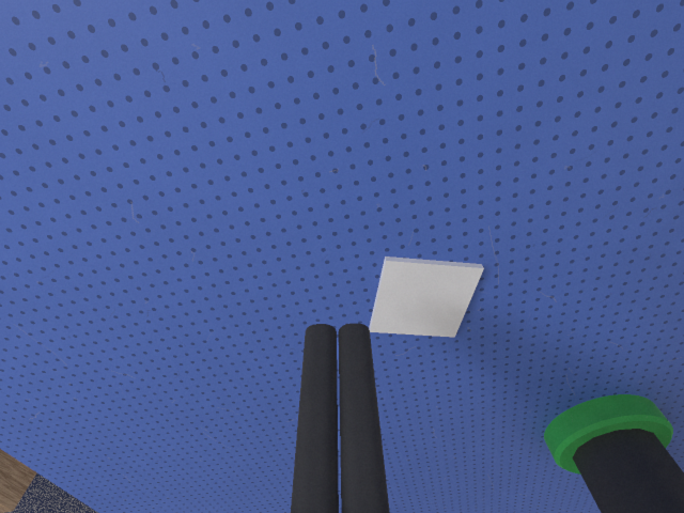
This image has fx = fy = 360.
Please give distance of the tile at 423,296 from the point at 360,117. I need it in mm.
108
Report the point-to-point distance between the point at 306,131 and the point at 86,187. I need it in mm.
109
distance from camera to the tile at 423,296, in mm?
211
